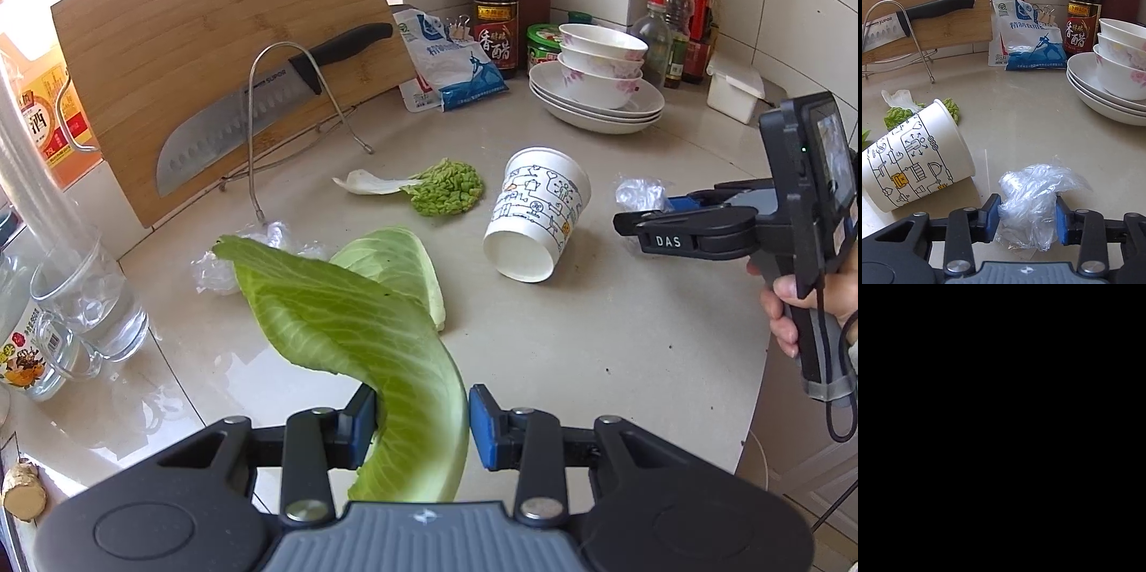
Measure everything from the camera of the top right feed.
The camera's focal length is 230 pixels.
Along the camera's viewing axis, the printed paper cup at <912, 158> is 0.16 meters out.
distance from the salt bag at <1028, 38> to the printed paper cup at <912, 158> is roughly 0.31 meters
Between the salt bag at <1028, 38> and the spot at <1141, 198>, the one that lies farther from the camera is the salt bag at <1028, 38>.
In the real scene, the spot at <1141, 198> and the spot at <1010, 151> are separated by 0.14 meters, point to point.
